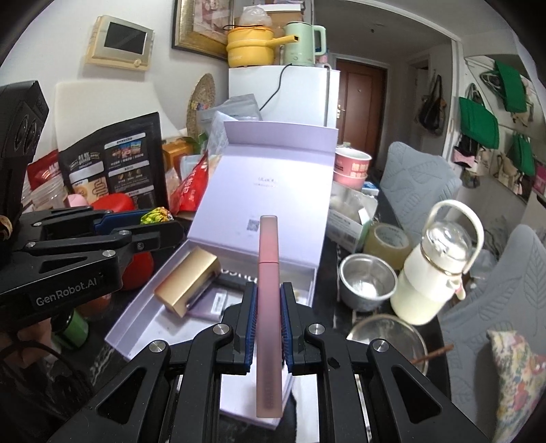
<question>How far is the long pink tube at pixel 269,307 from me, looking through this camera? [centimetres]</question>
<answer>11 cm or so.</answer>
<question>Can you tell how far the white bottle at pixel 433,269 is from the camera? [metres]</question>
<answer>Roughly 0.21 m.</answer>
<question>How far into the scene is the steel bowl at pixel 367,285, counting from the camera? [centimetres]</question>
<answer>It's 33 cm away.</answer>
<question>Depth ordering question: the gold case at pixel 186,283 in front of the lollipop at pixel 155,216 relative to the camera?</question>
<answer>no</answer>
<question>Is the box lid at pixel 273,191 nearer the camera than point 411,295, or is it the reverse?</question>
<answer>It looks like point 411,295 is nearer.</answer>
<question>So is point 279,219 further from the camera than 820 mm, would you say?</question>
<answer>no</answer>
